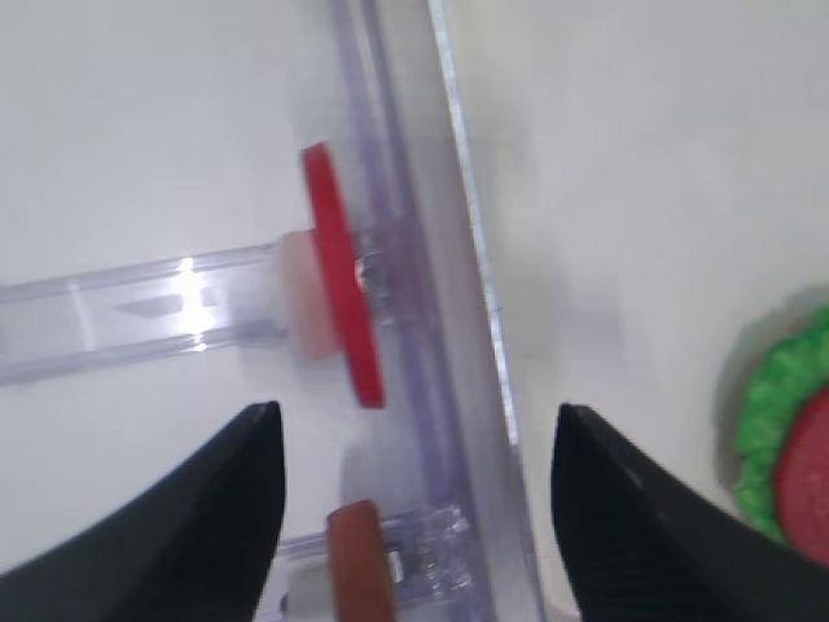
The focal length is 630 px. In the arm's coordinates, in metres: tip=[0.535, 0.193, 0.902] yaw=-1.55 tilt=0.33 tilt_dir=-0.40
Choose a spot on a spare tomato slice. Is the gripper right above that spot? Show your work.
Spare tomato slice: pixel (342, 311)
Where the gripper would land: (392, 373)
Error right in the image ≈ -0.013 m
Error up in the image ≈ 0.017 m
Image right, in the arm's axes = (cos(yaw), sin(yaw)) = (cos(-1.55), sin(-1.55)) = (0.021, -1.000)
Image up, in the arm's axes = (-sin(yaw), cos(yaw)) = (1.000, 0.021)
Move = error right × image right + error up × image up = -0.013 × (0.021, -1.000) + 0.017 × (1.000, 0.021) = (0.017, 0.013) m
Target = tip + move = (0.535, 0.193) + (0.017, 0.013) = (0.552, 0.206) m
Length of the move = √(0.017² + 0.013²) = 0.021 m
Lined up (within 0.02 m)? 0.021 ≥ 0.02, so no
